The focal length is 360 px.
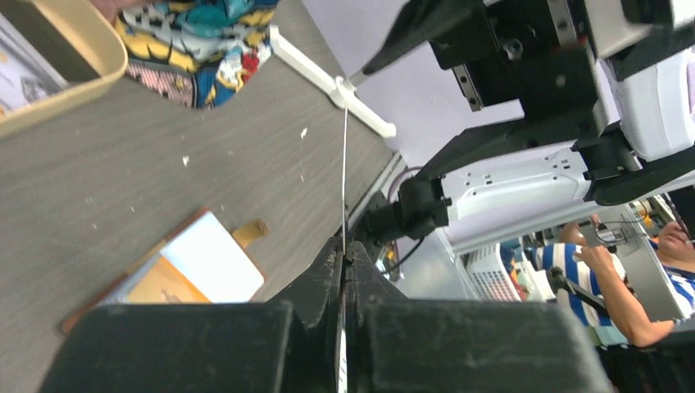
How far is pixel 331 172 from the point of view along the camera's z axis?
1.960 ft

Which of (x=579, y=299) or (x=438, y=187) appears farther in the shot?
(x=579, y=299)

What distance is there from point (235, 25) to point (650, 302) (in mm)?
1163

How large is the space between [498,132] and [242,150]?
1.022 feet

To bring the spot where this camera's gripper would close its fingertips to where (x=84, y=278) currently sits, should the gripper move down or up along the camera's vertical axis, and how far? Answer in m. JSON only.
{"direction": "down", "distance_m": 0.043}

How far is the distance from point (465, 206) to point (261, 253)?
11.67 inches

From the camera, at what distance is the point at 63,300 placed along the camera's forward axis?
9.86 inches

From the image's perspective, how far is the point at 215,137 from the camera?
0.42m

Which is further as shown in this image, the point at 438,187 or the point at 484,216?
the point at 484,216

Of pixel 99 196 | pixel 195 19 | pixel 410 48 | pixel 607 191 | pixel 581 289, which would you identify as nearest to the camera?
pixel 410 48

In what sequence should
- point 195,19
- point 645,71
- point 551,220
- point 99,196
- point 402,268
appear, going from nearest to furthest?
point 99,196, point 645,71, point 195,19, point 402,268, point 551,220

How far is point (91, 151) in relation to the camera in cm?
30.1

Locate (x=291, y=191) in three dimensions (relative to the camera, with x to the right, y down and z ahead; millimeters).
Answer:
(-78, -11, 496)

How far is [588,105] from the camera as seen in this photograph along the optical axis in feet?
0.73

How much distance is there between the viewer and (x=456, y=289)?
2.773 ft

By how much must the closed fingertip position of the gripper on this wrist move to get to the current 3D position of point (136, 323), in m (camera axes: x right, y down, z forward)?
(-0.017, -0.006, -0.117)

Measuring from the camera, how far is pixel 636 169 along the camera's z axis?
44.5 centimetres

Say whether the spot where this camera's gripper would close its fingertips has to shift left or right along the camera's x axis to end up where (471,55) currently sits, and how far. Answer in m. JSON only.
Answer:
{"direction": "right", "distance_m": 0.091}

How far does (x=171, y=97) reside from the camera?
38.7cm

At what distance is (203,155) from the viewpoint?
0.40 metres

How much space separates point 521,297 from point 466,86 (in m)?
0.88

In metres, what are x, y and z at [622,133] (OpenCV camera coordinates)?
(0.340, -0.080, 0.433)

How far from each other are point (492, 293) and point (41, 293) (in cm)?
90.3

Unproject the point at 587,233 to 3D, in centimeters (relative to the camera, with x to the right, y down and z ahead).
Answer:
(63.7, 9.3, 93.2)

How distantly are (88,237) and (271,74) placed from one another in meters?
0.37

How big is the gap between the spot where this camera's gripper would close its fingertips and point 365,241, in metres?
0.43

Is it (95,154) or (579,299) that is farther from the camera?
(579,299)
